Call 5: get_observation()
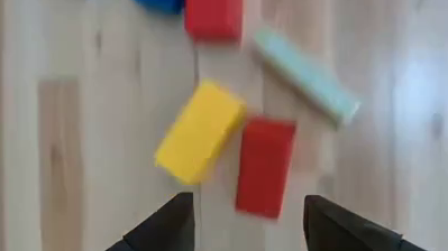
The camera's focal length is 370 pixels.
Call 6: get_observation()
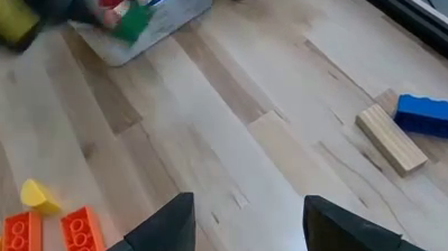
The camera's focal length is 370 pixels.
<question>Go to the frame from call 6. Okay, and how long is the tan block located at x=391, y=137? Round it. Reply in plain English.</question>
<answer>8 centimeters or so.</answer>
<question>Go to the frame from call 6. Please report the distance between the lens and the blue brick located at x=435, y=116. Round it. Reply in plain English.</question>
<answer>I'd estimate 34 centimeters.</answer>
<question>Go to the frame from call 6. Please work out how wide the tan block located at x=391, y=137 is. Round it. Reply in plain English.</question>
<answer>Roughly 3 centimeters.</answer>
